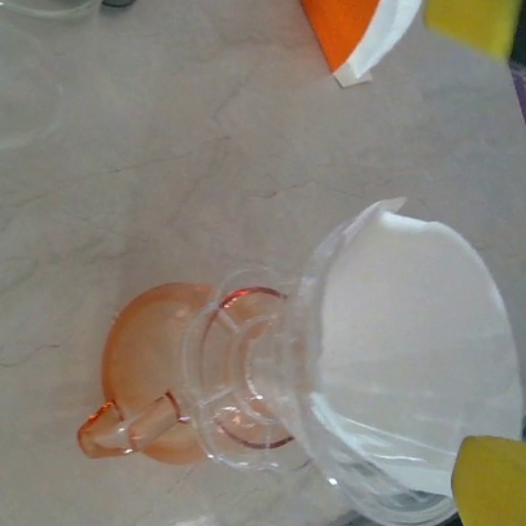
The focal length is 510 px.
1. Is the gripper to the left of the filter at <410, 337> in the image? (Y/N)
Y
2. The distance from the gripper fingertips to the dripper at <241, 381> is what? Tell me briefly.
132 mm.
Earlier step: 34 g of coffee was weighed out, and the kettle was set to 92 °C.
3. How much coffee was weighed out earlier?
34 g
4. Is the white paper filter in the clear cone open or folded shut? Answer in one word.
Open
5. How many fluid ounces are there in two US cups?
There are 16 US fluid ounces in two US cups.
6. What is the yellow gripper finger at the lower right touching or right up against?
The clear dripper's rim
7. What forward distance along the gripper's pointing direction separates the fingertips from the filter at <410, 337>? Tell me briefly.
Around 91 mm to go.
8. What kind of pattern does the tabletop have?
Marble-like veins
